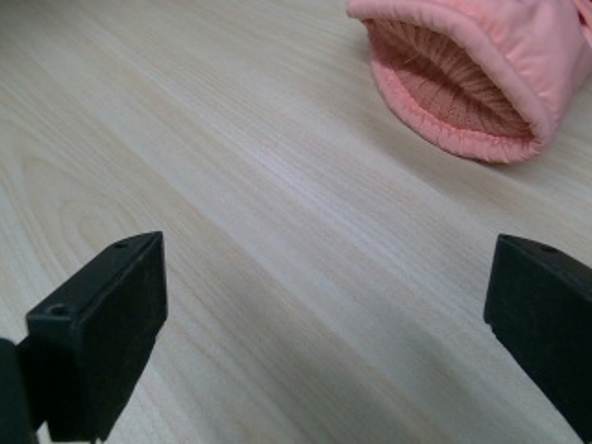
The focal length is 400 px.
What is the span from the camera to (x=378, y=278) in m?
0.137

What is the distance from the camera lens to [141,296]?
79mm

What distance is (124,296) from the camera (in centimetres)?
7.2

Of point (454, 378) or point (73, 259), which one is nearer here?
point (454, 378)

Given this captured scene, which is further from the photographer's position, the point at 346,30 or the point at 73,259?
the point at 346,30

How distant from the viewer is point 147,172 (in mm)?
171

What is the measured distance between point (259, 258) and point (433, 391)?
0.070 metres

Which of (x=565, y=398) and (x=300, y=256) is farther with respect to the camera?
(x=300, y=256)

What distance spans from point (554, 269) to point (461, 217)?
0.234ft

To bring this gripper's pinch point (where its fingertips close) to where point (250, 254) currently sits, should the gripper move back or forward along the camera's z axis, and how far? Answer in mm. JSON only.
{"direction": "forward", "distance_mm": 34}

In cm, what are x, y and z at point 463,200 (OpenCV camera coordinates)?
(6.1, -0.8, 14.7)

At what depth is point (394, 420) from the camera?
0.115 meters

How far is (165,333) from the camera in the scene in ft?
0.445

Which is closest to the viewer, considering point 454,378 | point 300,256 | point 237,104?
point 454,378

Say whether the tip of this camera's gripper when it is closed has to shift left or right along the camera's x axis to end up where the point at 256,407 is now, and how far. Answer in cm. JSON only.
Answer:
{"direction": "left", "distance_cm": 1.8}

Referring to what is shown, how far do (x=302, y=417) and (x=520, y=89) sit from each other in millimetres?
118

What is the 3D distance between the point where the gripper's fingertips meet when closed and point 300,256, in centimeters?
3.2

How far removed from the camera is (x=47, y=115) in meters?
0.196

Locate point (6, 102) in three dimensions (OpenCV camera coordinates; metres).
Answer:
(-0.152, -0.063, 0.205)

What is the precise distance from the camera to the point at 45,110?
198 mm

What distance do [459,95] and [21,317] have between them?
0.594 ft

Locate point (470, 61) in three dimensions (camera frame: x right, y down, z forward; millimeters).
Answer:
(56, -51, 130)

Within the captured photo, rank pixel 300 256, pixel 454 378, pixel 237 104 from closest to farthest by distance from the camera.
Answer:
pixel 454 378
pixel 300 256
pixel 237 104

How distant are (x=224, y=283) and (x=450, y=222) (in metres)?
0.083

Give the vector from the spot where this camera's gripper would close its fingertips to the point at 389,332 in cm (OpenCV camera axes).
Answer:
(2.3, 2.8, 1.5)

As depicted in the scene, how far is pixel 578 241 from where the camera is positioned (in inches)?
5.32

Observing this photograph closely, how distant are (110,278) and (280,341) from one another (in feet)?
0.238
